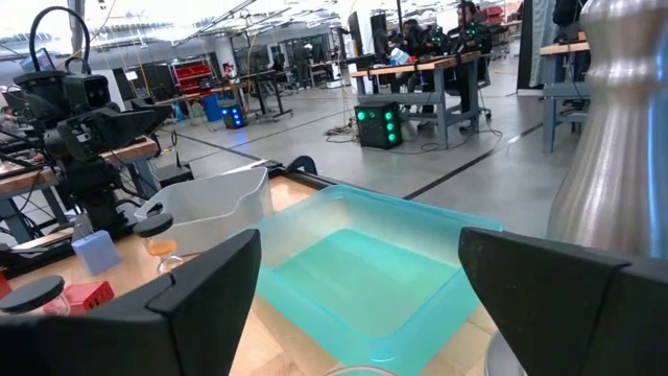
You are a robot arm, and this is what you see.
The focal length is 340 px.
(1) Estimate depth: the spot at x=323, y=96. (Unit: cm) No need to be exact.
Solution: Its depth is about 633 cm.
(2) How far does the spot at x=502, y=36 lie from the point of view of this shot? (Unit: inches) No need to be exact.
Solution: It's about 213 in away.
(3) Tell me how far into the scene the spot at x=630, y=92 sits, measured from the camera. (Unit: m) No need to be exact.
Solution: 0.14 m, roughly.
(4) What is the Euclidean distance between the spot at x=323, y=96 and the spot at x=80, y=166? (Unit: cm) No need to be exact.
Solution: It's about 599 cm.
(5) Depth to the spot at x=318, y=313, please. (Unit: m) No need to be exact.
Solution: Approximately 0.27 m.
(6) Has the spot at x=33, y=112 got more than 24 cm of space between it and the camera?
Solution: Yes.
